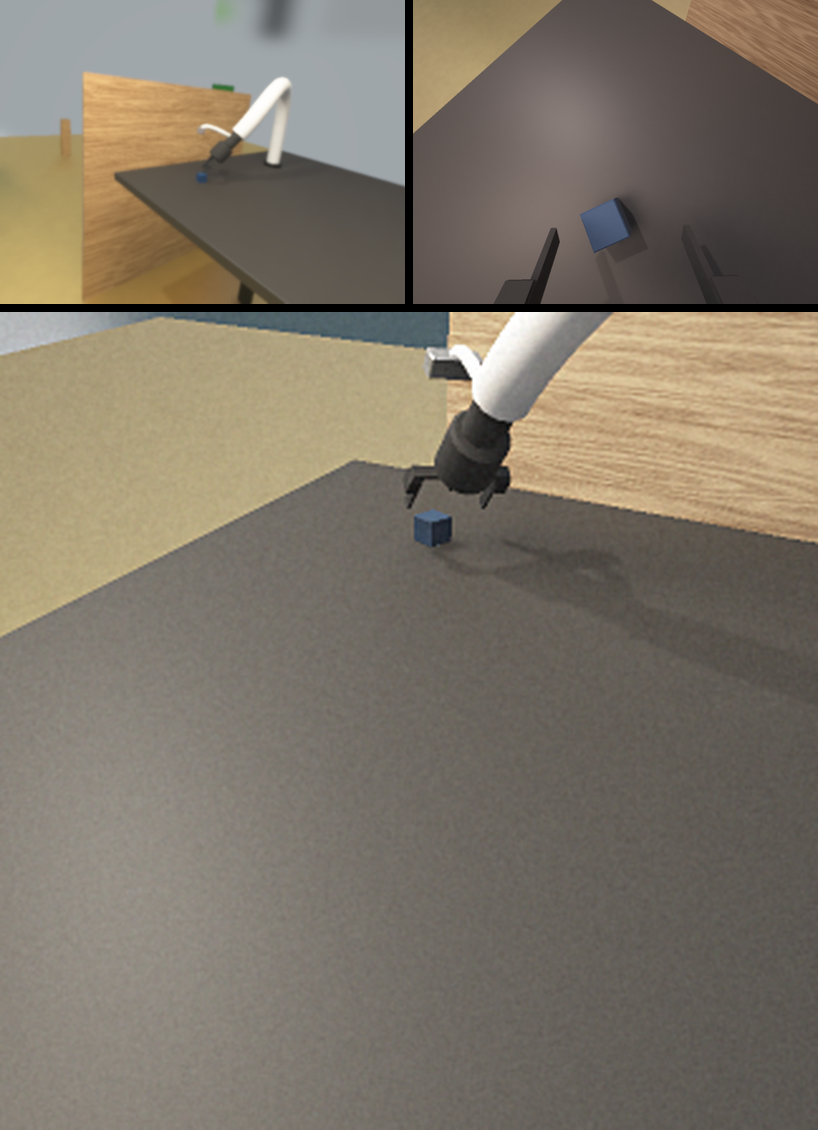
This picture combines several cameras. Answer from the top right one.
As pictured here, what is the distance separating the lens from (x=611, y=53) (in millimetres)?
201

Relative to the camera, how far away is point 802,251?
0.141m

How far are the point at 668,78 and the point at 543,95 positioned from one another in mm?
138

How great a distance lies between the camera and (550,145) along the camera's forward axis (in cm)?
18.5

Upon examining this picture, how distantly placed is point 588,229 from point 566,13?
0.833ft

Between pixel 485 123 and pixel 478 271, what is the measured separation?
0.151 metres

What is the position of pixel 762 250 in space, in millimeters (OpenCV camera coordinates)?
(119, 80, 144)

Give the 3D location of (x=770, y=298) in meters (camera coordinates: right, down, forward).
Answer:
(0.119, 0.113, 0.137)

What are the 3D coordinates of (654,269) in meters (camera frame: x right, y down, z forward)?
(0.033, 0.100, 0.150)

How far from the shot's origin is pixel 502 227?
0.173 metres

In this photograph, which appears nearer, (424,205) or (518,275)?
(518,275)

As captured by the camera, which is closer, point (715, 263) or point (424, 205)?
point (715, 263)

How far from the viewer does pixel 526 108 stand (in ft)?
0.651

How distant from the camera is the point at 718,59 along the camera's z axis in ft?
0.604

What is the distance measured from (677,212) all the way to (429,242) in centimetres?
24.8

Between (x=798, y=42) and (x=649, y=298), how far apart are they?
566 mm

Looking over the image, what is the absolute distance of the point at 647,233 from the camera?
0.514 feet

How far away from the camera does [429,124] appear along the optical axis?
0.209 metres

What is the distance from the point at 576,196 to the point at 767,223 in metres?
0.167

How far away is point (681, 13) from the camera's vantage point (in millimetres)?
1185
